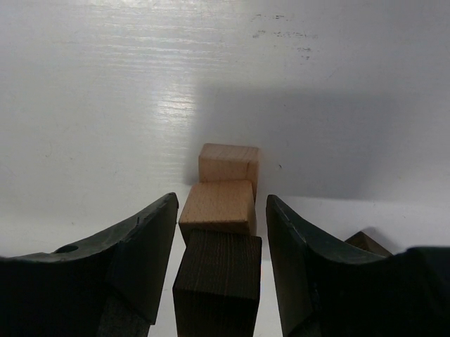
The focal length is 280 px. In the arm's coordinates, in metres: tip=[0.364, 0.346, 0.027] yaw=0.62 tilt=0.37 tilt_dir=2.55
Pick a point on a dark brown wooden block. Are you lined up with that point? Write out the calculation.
Dark brown wooden block: pixel (218, 281)
Where the gripper would land: (220, 201)
Error right in the picture ≈ 0.008 m
Error up in the picture ≈ 0.005 m, ignoring height (the point only appears below the landing spot because of the viewpoint)
Picture right, in the arm's axes = (cos(yaw), sin(yaw)) = (cos(0.62), sin(0.62)) = (0.814, 0.581)
Picture up, in the arm's axes = (-sin(yaw), cos(yaw)) = (-0.581, 0.814)
Move = error right × picture right + error up × picture up = 0.008 × (0.814, 0.581) + 0.005 × (-0.581, 0.814) = (0.004, 0.009) m
Goal = tip + move = (0.364, 0.346) + (0.004, 0.009) = (0.368, 0.355) m
Distance to move = √(0.004² + 0.009²) = 0.010 m
Lined up (within 0.02 m)? 0.010 < 0.02, so yes
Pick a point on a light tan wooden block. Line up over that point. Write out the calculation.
Light tan wooden block: pixel (221, 206)
Where the gripper would land: (220, 201)
Error right in the picture ≈ 0.004 m
Error up in the picture ≈ 0.012 m
Picture right, in the arm's axes = (cos(yaw), sin(yaw)) = (cos(0.62), sin(0.62)) = (0.814, 0.581)
Picture up, in the arm's axes = (-sin(yaw), cos(yaw)) = (-0.581, 0.814)
Move = error right × picture right + error up × picture up = 0.004 × (0.814, 0.581) + 0.012 × (-0.581, 0.814) = (-0.004, 0.012) m
Goal = tip + move = (0.364, 0.346) + (-0.004, 0.012) = (0.360, 0.358) m
Distance to move = √((-0.004)² + 0.012²) = 0.013 m
Already lined up (within 0.02 m)? 0.013 < 0.02, so yes
